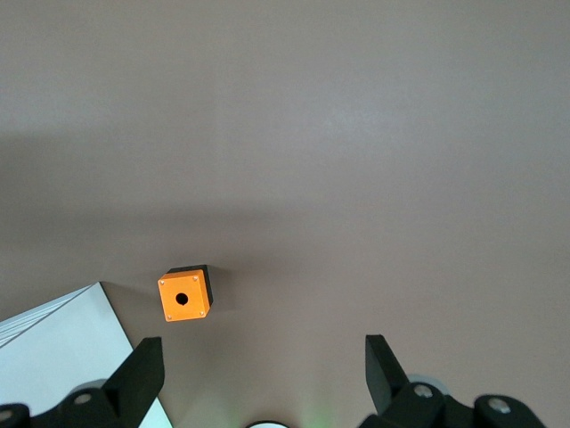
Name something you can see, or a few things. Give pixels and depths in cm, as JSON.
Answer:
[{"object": "orange box", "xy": [184, 297], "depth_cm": 59.9}]

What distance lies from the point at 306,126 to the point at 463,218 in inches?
12.96

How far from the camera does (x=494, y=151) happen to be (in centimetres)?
60.1

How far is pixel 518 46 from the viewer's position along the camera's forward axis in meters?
0.571

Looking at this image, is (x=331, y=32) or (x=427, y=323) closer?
(x=331, y=32)

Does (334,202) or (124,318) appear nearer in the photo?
(334,202)

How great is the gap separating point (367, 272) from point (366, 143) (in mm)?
236

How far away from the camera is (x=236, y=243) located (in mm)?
638

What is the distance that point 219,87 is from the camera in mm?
591

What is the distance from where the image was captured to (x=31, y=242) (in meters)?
0.642

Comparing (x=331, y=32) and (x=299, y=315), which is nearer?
(x=331, y=32)

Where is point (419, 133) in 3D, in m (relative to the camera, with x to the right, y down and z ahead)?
(0.230, -0.143, 0.598)

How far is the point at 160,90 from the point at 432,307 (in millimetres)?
634

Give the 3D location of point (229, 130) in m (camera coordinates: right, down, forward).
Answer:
(-0.101, -0.148, 0.604)

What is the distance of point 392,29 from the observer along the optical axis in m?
0.570

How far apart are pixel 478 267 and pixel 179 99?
622mm

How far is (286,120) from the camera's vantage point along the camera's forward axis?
0.599 meters

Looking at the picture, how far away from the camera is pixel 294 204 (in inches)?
24.55
